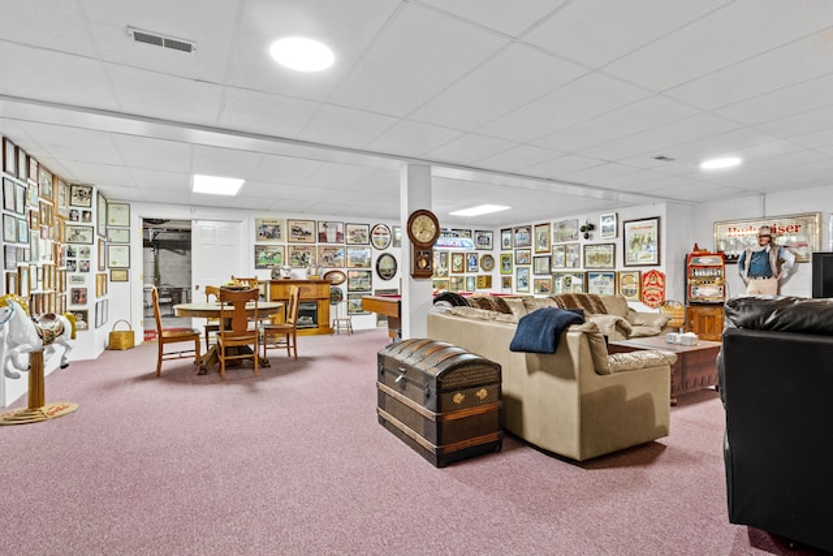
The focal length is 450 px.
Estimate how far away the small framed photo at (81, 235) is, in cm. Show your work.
Endpoints: (66, 234), (93, 234)
Real size ≈ 38.7 cm
Size in pixels = 93 - 66 = 27 px
Depth = focal length * real size / size in pixels = 450 * 38.7 / 27 = 645.0 cm
